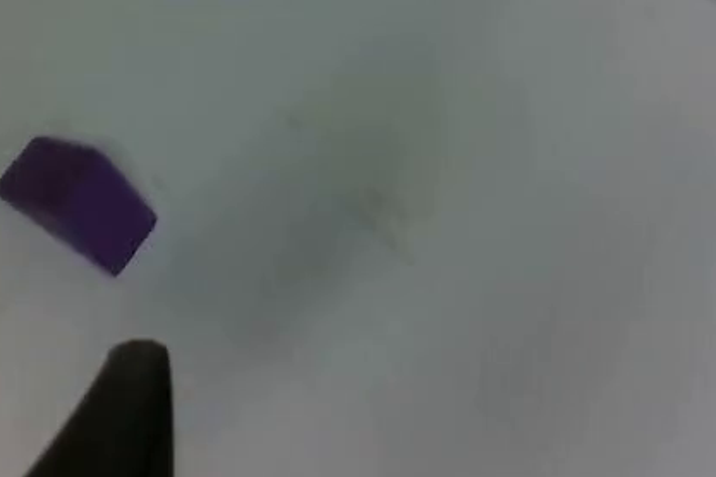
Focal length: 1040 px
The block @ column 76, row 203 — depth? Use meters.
0.371
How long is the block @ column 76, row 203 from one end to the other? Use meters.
0.058
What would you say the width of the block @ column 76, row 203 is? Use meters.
0.035
